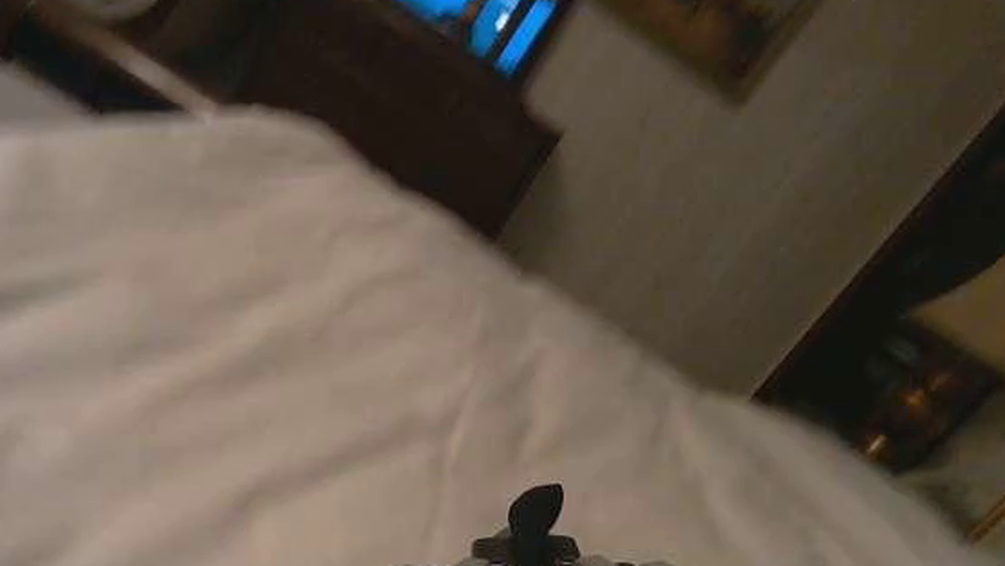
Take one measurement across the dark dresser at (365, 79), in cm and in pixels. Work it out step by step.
Physical size ~ 113.1 cm
Endpoints: (261, 23), (537, 172)
Size in the image = sqrt((537 - 261)**2 + (172 - 23)**2) = 314 px
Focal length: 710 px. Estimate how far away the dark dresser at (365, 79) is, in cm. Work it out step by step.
Distance from the camera = focal length * physical size / size in the image = 710 * 113.1 / 314 = 255.7 cm
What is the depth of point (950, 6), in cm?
290.1
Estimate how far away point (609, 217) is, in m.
3.24
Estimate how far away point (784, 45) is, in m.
2.96
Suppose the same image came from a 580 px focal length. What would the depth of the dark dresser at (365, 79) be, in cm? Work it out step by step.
Distance from the camera = focal length * physical size / size in the image = 580 * 113.1 / 314 = 208.9 cm
